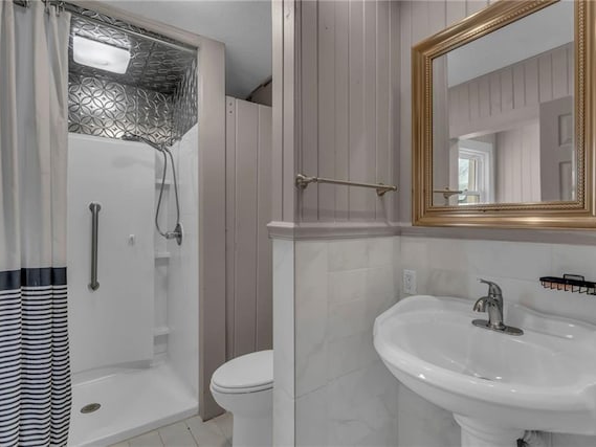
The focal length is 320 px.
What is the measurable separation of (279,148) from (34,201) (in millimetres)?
1037

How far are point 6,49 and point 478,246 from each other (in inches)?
76.9

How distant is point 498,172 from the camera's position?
1074 mm

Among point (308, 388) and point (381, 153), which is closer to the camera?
point (308, 388)

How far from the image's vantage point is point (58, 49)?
1361mm

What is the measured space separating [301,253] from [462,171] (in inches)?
26.9

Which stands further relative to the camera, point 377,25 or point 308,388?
point 377,25

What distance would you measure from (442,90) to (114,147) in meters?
2.21

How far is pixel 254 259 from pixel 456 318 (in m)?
1.40

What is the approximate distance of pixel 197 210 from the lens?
2.04 meters

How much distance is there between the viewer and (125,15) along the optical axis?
1751 millimetres

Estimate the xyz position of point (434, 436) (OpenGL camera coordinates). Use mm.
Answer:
(533, -832, -1229)

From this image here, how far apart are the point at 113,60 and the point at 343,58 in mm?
1725

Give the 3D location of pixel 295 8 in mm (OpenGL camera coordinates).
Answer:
(-6, 704, -1033)

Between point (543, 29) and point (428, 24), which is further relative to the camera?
point (428, 24)

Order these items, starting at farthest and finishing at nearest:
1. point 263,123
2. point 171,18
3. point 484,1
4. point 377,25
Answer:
point 263,123 → point 171,18 → point 377,25 → point 484,1

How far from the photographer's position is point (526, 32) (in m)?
1.01

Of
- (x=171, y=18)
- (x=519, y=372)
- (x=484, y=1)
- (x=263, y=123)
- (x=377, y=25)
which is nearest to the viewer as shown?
(x=519, y=372)

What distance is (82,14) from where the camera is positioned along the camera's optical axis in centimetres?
170

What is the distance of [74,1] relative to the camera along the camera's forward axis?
161 centimetres

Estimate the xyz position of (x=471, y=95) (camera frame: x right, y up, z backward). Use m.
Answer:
(0.64, 0.47, -1.15)

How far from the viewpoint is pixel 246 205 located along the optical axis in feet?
7.07

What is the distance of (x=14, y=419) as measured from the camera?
1.21 meters
